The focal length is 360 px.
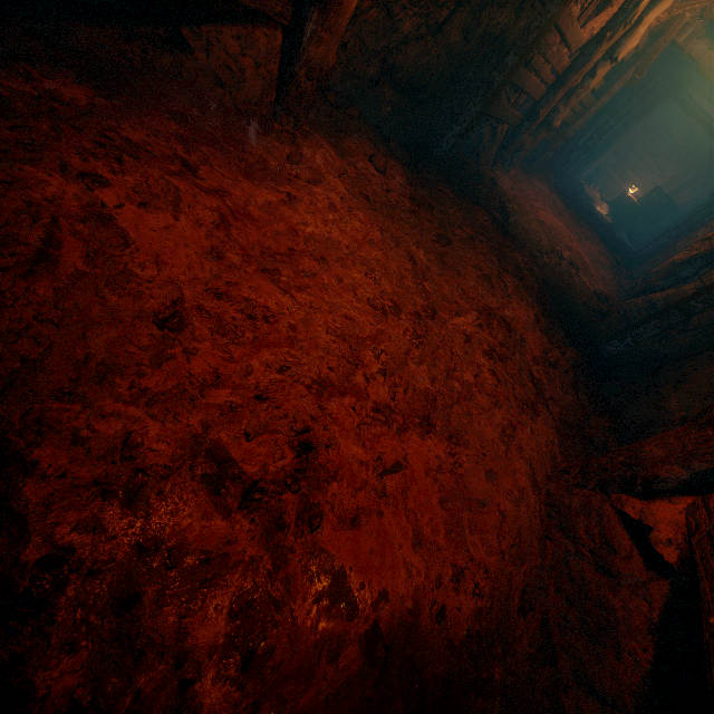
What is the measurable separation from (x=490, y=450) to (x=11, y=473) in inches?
105

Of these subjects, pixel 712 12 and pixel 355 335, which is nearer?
pixel 355 335

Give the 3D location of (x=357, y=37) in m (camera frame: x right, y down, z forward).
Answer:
(0.01, -3.59, 4.01)

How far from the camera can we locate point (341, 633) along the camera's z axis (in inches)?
57.2

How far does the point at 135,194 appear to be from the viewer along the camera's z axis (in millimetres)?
2049

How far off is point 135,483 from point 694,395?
5.24 m

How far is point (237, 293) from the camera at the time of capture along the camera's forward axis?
222cm

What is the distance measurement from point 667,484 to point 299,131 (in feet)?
13.4

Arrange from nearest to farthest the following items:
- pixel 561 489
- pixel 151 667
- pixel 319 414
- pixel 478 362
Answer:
pixel 151 667 → pixel 319 414 → pixel 561 489 → pixel 478 362

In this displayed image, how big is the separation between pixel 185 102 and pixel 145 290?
1986mm

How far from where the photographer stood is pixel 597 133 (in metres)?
12.1

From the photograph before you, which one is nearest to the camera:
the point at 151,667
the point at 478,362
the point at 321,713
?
the point at 151,667

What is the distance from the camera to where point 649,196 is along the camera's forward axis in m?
15.9

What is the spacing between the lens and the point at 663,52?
10750mm

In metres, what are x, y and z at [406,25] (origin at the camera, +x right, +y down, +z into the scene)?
(0.59, -3.95, 4.25)

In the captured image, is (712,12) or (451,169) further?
(712,12)

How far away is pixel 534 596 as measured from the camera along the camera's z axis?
2252mm

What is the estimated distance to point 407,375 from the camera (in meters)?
2.67

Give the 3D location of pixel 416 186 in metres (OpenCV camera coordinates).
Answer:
(0.78, -2.23, 4.68)

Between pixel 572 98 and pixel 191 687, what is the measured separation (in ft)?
34.4

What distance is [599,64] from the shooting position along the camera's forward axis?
715cm

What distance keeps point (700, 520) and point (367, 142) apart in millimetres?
4691
